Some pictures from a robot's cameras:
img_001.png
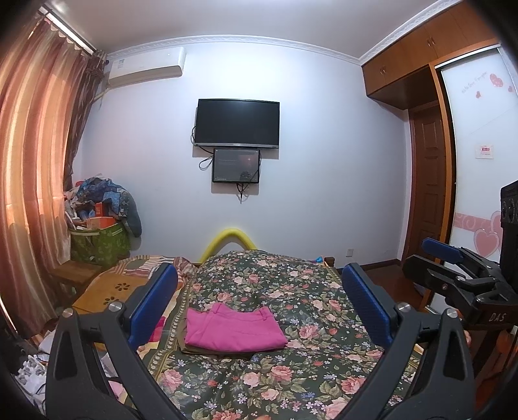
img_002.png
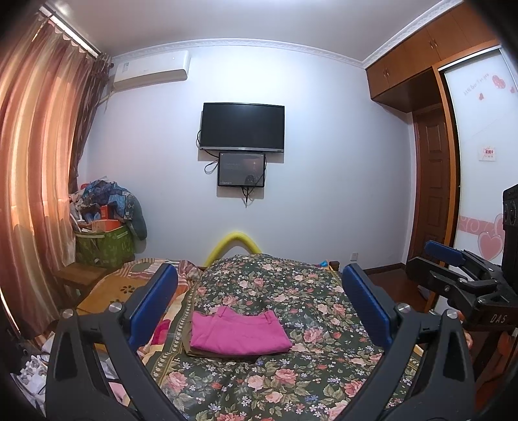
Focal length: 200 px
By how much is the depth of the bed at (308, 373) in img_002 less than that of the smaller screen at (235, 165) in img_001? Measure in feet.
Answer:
4.3
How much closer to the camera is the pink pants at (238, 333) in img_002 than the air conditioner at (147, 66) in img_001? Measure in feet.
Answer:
2.8
